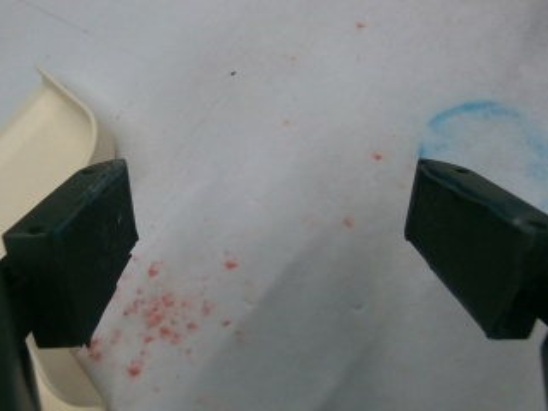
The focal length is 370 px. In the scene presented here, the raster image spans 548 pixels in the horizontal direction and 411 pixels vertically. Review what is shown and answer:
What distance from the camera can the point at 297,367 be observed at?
0.388ft

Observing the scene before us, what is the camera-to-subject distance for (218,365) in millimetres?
124

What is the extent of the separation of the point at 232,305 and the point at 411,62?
0.403 ft

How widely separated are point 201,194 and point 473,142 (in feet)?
0.344

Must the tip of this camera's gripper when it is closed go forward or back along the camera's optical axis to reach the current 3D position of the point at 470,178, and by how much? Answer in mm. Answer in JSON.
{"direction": "back", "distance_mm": 20}

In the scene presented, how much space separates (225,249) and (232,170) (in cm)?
3.5

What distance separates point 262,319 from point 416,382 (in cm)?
5.0

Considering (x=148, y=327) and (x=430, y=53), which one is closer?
(x=148, y=327)

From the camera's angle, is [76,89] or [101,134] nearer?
[101,134]

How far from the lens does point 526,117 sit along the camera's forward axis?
0.447 ft

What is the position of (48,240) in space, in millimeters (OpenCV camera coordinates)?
(-42, 7, 67)

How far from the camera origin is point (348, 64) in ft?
0.546

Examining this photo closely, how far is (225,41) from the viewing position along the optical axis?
19.3 cm

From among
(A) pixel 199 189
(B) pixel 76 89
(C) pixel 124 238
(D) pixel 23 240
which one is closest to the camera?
(D) pixel 23 240

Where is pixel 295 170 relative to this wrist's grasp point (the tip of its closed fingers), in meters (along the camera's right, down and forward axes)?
(0.010, -0.009, 0.042)

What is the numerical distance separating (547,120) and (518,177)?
2.5 cm

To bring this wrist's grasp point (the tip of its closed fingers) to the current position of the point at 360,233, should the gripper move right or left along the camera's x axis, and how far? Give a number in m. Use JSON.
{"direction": "right", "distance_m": 0.032}

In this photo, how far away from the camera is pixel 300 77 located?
170 mm

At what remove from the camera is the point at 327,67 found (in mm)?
168

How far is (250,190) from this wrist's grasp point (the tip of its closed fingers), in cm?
4.3

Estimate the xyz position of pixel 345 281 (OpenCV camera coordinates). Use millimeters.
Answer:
(24, 26, 126)

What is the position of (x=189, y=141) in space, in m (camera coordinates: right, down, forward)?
(-0.039, -0.030, 0.169)

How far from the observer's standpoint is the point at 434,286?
119mm

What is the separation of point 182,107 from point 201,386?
125 mm

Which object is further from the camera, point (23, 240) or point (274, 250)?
point (274, 250)

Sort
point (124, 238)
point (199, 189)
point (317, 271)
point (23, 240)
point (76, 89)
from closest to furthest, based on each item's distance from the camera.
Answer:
point (23, 240), point (124, 238), point (317, 271), point (199, 189), point (76, 89)

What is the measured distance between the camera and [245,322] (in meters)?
0.128
